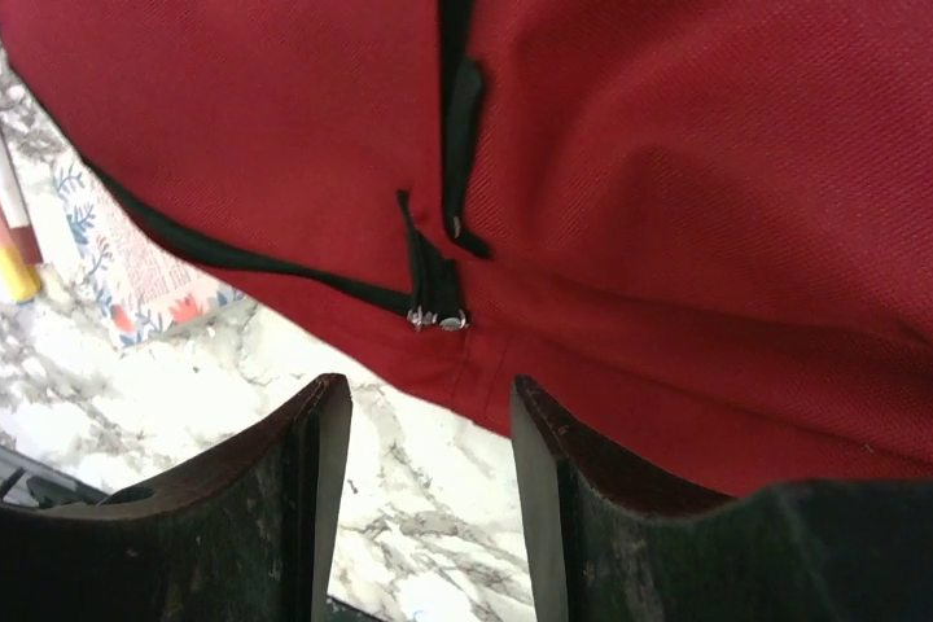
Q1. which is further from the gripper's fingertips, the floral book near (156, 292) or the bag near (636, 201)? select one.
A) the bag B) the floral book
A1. B) the floral book

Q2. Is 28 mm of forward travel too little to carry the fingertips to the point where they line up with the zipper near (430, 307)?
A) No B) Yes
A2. B) Yes

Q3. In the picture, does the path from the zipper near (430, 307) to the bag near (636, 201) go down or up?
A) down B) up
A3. B) up

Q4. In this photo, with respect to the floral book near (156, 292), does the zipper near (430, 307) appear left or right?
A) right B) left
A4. A) right

